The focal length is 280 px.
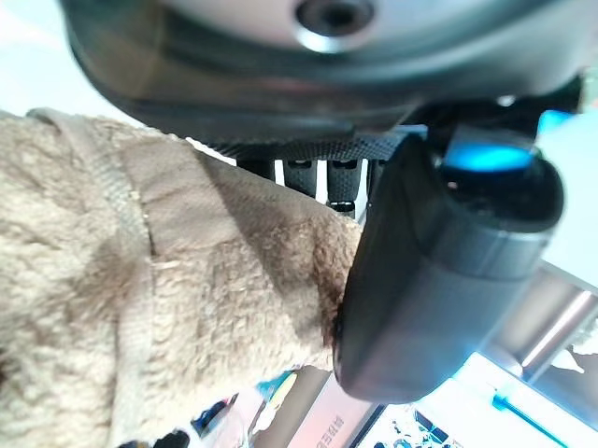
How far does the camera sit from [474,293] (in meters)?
0.05

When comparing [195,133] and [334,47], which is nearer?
[334,47]

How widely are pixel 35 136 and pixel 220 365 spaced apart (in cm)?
7.6

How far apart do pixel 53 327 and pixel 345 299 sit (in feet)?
0.23

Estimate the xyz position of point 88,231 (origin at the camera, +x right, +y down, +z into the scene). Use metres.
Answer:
(-0.061, -0.001, 0.076)

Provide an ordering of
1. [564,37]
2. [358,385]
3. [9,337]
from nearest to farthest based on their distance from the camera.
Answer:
1. [564,37]
2. [9,337]
3. [358,385]

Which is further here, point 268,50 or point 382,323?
point 382,323

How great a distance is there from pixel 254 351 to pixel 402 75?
0.07 metres

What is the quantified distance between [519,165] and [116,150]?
10.3 centimetres

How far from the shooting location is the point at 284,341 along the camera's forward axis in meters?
0.08

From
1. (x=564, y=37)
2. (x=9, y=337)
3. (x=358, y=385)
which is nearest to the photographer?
(x=564, y=37)

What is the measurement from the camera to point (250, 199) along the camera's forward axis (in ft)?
0.28

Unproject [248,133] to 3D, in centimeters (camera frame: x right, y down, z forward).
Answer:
(-1.5, -2.3, 6.4)

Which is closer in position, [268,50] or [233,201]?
[268,50]

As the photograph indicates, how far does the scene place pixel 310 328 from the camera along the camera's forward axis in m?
0.08

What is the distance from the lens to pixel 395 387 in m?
0.08

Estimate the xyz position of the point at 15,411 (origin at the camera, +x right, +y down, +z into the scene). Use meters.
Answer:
(-0.060, 0.035, 0.055)

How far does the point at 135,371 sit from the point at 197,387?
0.02 meters

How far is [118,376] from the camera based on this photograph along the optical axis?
67 millimetres

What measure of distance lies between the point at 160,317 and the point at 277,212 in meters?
0.04

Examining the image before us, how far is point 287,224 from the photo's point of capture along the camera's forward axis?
86mm

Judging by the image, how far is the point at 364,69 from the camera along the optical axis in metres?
0.05

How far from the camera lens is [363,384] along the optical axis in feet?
0.26
